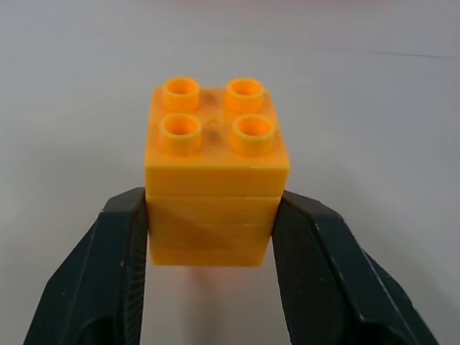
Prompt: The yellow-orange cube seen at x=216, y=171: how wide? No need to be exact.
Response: 3 centimeters

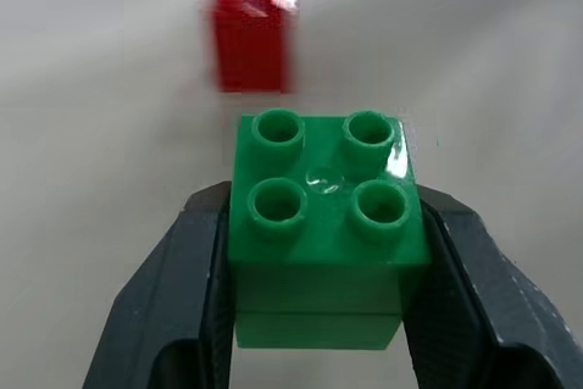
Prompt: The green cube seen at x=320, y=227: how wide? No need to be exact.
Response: 3 centimeters

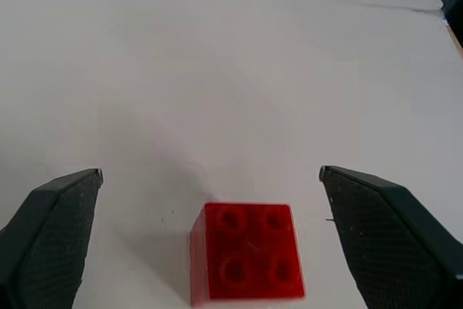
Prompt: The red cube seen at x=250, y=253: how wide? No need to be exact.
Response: 4 centimeters

